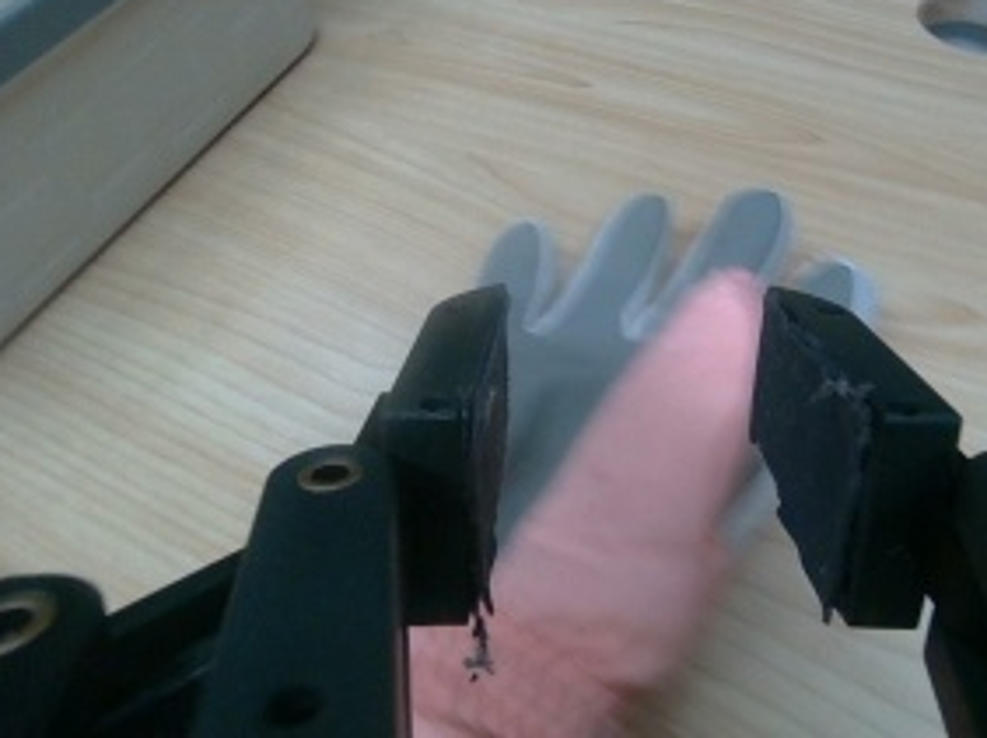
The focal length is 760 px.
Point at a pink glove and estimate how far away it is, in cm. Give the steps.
Position in the image: (607, 571)
Edge pixels: (553, 481), (708, 607)
Size in pixels = √((708 − 553)² + (607 − 481)²) = 200 px
Real size ≈ 4.2 cm
Depth = focal length × real size / size in pixels = 760 × 4.2 / 200 = 16.0 cm
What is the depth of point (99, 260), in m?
0.282
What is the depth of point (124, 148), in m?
0.274
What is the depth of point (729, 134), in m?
0.298
